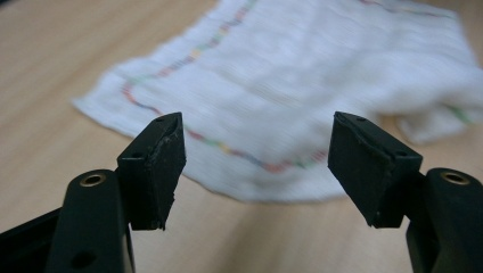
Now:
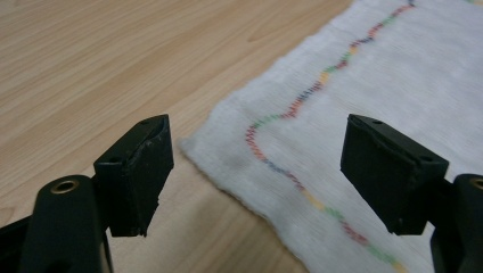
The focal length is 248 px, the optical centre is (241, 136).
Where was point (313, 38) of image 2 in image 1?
[191, 27]
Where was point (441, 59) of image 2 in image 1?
[289, 28]
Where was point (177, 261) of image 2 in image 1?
hidden
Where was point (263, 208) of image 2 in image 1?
hidden
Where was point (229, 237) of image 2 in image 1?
hidden
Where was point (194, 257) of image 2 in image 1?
hidden
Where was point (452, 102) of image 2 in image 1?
[295, 58]
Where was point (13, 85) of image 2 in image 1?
out of view
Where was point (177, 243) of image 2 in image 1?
hidden
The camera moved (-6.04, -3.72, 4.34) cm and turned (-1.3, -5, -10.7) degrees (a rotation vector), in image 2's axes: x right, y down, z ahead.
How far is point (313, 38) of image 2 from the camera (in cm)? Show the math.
Same point in image 1: (191, 27)
Lens distortion: small
With the camera's turn undone = (191, 27) rotated by (1.3, 5, 10.7) degrees = (234, 16)
Disparity in x = 234 − 313 = -79 px
Pixels from centre = 234 − 241 = -7 px
Depth = (focal length × move right − pixels from centre × move ahead) / disparity = (248 × (-6.04) − (-7) × 4.34) / (-79) = (-1497.92 − (-30.38)) / (-79) = -1467.54 / (-79) = 18.6 cm
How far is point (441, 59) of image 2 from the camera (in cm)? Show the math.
Same point in image 1: (289, 28)
Lens distortion: small
With the camera's turn undone = (289, 28) rotated by (1.3, 5, 10.7) degrees = (333, 32)
Disparity in x = 333 − 441 = -108 px
Pixels from centre = 333 − 241 = 92 px
Depth = (focal length × move right − pixels from centre × move ahead) / disparity = (248 × (-6.04) − 92 × 4.34) / (-108) = (-1497.92 − 399.28) / (-108) = -1897.2 / (-108) = 17.6 cm
